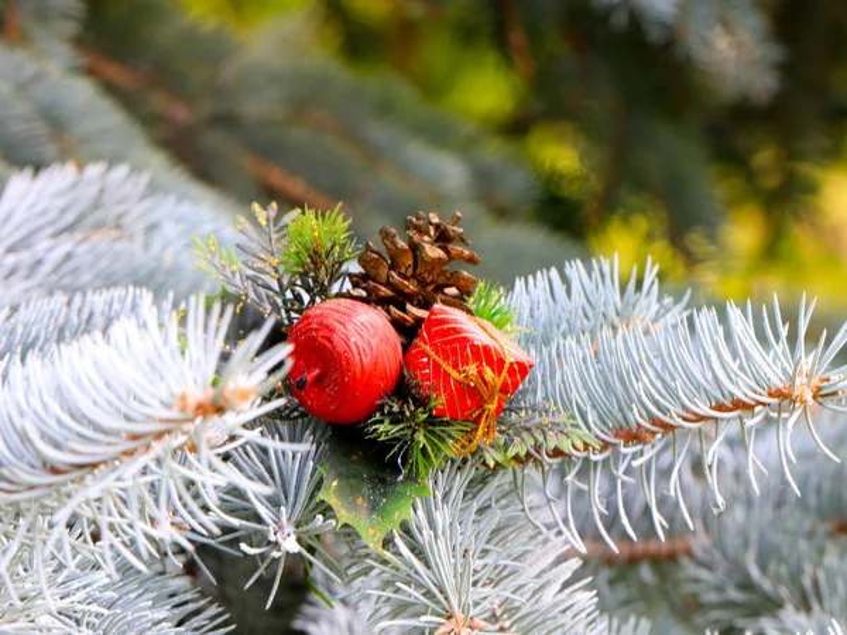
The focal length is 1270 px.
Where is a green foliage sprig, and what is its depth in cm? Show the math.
Pixel: (415, 431)
Opposite edges: (383, 400), (446, 460)
Apparent span = sqrt((446 - 383)^2 + (460 - 400)^2) = 87 px
Actual span ≈ 2.1 cm
Depth = focal length * actual span / apparent span = 1270 * 2.1 / 87 = 30.7 cm
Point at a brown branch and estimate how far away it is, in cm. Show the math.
Pixel: (688, 416)
Opposite edges: (515, 462), (829, 380)
Apparent span = sqrt((829 - 515)^2 + (462 - 380)^2) = 325 px
Actual span ≈ 7.8 cm
Depth = focal length * actual span / apparent span = 1270 * 7.8 / 325 = 30.5 cm
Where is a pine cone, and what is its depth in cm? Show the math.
Pixel: (415, 271)
Opposite edges: (371, 304), (463, 236)
Apparent span = sqrt((463 - 371)^2 + (304 - 236)^2) = 114 px
Actual span ≈ 3.0 cm
Depth = focal length * actual span / apparent span = 1270 * 3.0 / 114 = 33.4 cm
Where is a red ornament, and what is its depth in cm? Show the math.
Pixel: (466, 370)
Opposite edges: (435, 305), (496, 435)
Apparent span = sqrt((496 - 435)^2 + (435 - 305)^2) = 144 px
Actual span ≈ 3.5 cm
Depth = focal length * actual span / apparent span = 1270 * 3.5 / 144 = 30.9 cm
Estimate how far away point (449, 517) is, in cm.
31.1
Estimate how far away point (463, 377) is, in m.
0.305
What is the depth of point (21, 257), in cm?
38.7
